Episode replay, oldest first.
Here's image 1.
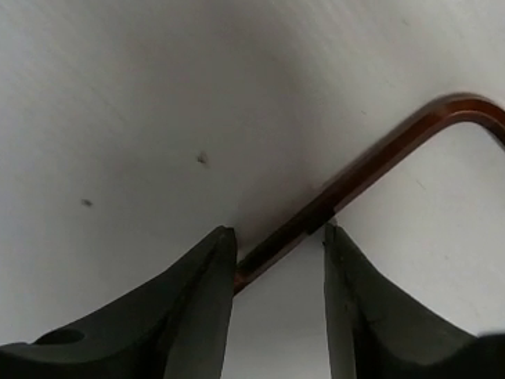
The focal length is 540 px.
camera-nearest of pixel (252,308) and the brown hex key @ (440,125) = the brown hex key @ (440,125)
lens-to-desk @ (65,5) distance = 12.2 centimeters
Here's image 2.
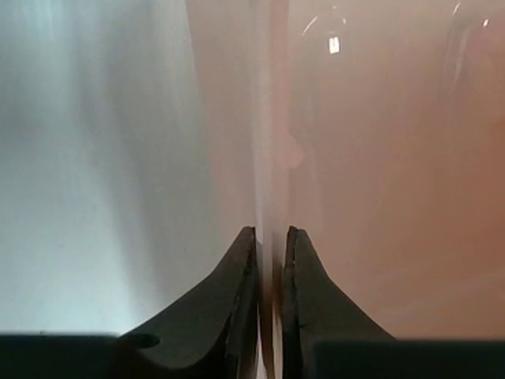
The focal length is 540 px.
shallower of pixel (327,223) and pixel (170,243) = pixel (327,223)
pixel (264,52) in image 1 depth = 12.4 centimeters
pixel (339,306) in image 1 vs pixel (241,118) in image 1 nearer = pixel (339,306) in image 1
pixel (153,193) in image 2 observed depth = 28.6 centimeters
